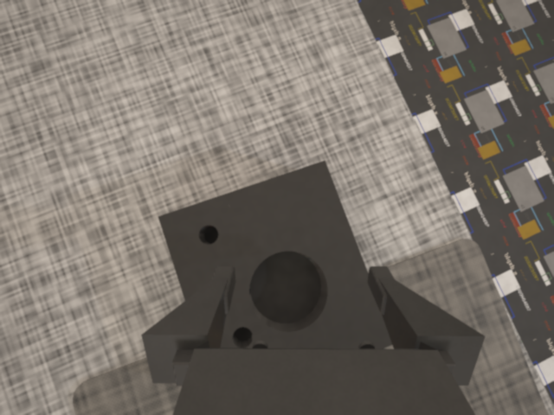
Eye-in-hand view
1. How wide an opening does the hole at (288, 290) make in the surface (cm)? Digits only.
4.8
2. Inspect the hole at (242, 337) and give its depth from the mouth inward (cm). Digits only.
1.3
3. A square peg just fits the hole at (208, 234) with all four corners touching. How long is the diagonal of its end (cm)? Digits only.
1.2
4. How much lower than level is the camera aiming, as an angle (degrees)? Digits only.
82
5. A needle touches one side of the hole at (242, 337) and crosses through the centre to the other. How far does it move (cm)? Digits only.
1.2
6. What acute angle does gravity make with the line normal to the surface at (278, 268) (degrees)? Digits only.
0
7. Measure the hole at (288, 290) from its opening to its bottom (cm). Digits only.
1.9
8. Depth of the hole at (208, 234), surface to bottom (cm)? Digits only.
2.2
